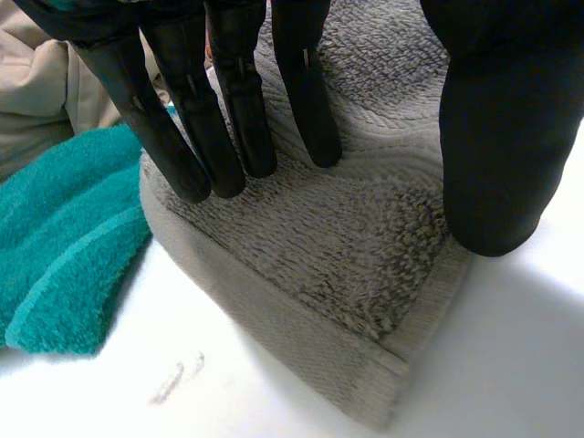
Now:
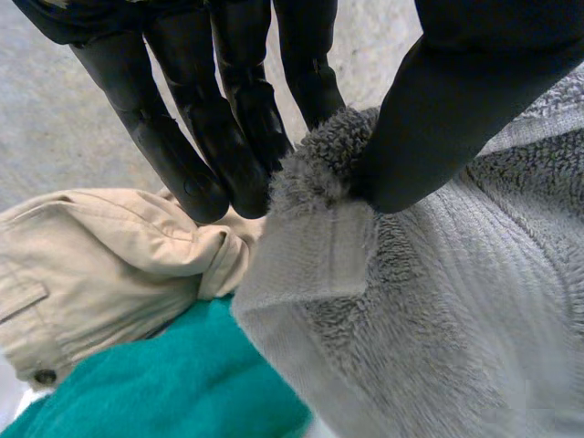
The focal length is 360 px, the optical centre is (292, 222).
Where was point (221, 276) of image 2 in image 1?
[88, 110]
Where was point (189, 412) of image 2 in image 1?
[42, 222]
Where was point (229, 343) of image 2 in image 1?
[86, 153]
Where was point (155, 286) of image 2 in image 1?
[8, 133]
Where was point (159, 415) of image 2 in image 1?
[7, 232]
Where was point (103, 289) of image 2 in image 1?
out of view
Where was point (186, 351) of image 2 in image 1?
[37, 172]
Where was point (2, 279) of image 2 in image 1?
out of view
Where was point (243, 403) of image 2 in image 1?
[98, 196]
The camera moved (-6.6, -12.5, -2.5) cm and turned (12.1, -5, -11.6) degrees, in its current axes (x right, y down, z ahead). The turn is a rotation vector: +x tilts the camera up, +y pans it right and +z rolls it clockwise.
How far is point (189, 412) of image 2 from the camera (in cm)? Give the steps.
In image 1: (42, 222)
Lens distortion: small
With the camera's turn undone = (42, 222) rotated by (-12.1, 5, 11.6) degrees = (82, 251)
Parallax in y = 251 - 412 = -161 px
Pixels from centre = 251 - 222 = 29 px
Depth = (focal length · move down - pixels from centre · move ahead) / parallax = (360 · (-12.5) - 29 · (-2.5)) / (-161) = (-4500 - (-72.5)) / (-161) = -4427.5 / (-161) = 27.5 cm
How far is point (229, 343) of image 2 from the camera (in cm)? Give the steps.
In image 1: (86, 153)
Lens distortion: small
With the camera's turn undone = (86, 153) rotated by (-12.1, 5, 11.6) degrees = (140, 197)
Parallax in y = 197 - 343 = -146 px
Pixels from centre = 197 - 222 = -25 px
Depth = (focal length · move down - pixels from centre · move ahead) / parallax = (360 · (-12.5) - (-25) · (-2.5)) / (-146) = (-4500 - 62.5) / (-146) = -4562.5 / (-146) = 31.2 cm
